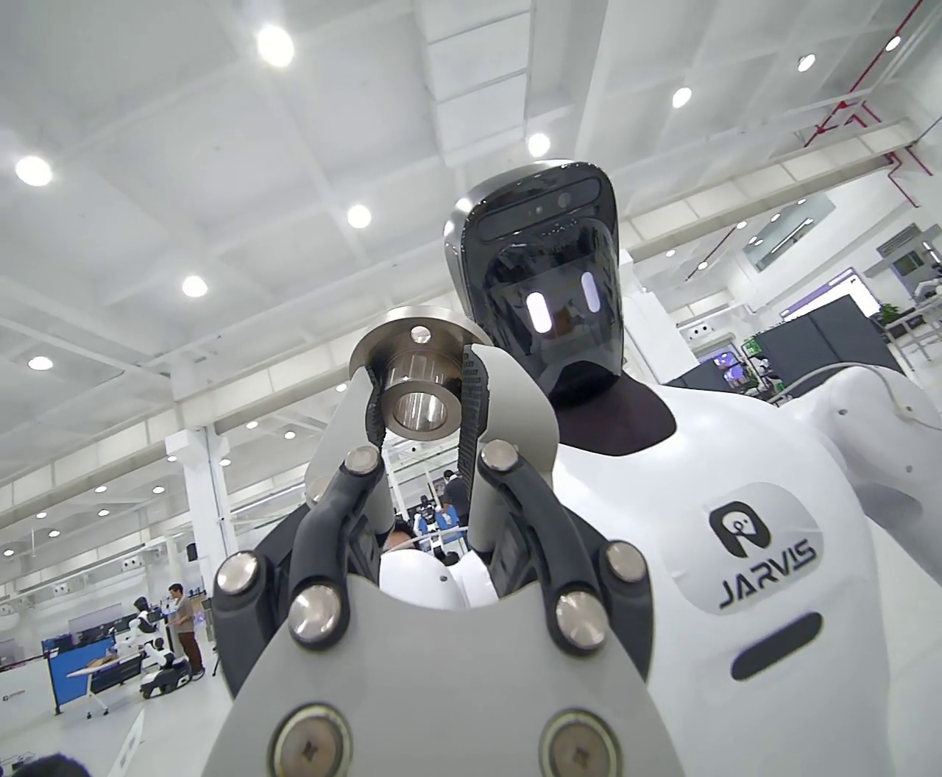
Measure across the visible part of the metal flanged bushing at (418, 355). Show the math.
Physical span ~ 4.9 cm
Endpoints: (390, 431), (436, 307)
Span in pixels = sqrt((436 - 390)**2 + (431 - 307)**2) = 132 px
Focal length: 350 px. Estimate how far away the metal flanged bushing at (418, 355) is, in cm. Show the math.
Depth = focal length * physical span / span in pixels = 350 * 4.9 / 132 = 13.0 cm
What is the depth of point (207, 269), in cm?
372.1
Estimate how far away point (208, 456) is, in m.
5.152
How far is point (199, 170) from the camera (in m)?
2.934
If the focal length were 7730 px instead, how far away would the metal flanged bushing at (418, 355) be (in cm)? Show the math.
Depth = focal length * physical span / span in pixels = 7730 * 4.9 / 132 = 286.9 cm
